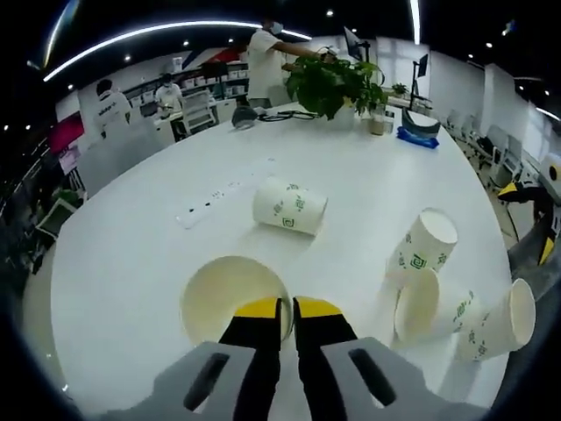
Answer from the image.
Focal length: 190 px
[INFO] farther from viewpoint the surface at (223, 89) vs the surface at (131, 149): The surface at (223, 89)
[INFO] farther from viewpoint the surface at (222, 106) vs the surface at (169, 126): The surface at (222, 106)
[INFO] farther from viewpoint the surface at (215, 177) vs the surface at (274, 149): The surface at (274, 149)
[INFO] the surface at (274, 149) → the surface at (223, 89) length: 156.7 in
